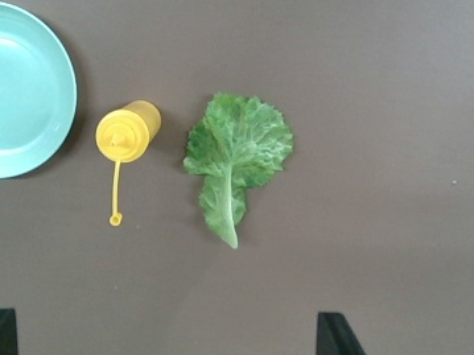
To line the gripper up with the yellow squeeze bottle at pixel x=127, y=129, it needs to move 55mm left.
To center on the green lettuce leaf at pixel x=242, y=141, the arm must translate right.
In tool coordinates, the vertical delta from the gripper's pointing axis to the green lettuce leaf at pixel x=242, y=141 is 7mm up.
The fingertips would draw even with the yellow squeeze bottle at pixel x=127, y=129 after a forward move of 291mm.
To be aimed dead at the yellow squeeze bottle at pixel x=127, y=129, I should move in my camera view up.
